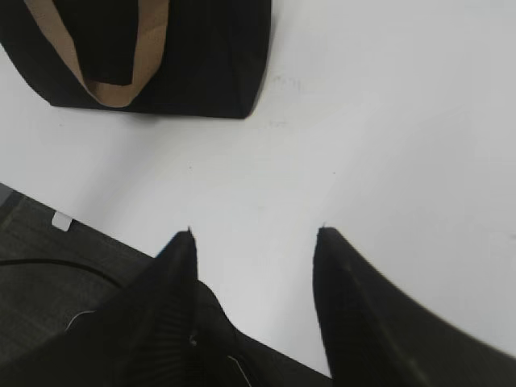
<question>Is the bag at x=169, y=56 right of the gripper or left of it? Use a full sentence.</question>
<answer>In this image, the bag at x=169, y=56 sits on the gripper's left.</answer>
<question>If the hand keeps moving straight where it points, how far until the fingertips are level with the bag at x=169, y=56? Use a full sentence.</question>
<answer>Projected onto the approach axis, the distance from the fingertips to the bag at x=169, y=56 comes to 28.5 cm.</answer>
